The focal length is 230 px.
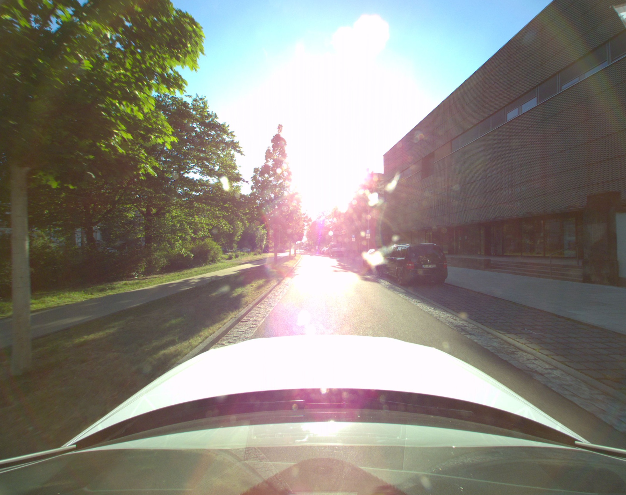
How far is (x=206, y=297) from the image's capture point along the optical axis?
769 cm

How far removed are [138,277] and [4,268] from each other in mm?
5220

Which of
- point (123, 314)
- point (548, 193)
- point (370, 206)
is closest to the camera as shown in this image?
point (123, 314)

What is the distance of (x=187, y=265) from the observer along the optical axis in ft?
50.9

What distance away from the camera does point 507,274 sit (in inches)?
446

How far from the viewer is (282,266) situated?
18433 mm

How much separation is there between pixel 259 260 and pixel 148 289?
17.6 meters

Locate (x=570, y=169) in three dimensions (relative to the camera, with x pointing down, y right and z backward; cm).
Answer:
(-411, 1371, -1268)

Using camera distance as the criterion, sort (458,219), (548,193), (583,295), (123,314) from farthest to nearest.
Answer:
(458,219) > (548,193) > (583,295) > (123,314)

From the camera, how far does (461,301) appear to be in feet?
23.0

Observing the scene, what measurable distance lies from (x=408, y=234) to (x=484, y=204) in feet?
41.1

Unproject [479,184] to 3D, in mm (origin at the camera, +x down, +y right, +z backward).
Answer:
(-4822, 12816, -18551)

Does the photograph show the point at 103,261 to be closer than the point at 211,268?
Yes

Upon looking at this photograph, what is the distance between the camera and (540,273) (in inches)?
403

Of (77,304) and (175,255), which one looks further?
(175,255)

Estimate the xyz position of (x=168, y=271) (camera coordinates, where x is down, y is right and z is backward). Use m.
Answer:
(1.52, -9.07, -14.25)

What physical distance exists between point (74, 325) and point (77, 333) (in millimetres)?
687

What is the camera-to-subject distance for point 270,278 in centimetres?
1246

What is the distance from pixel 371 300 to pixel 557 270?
28.9ft

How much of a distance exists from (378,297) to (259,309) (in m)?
3.81

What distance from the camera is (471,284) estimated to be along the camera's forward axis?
9.28m

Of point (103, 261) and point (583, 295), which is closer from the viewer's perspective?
point (583, 295)

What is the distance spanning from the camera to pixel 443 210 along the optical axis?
2273 centimetres
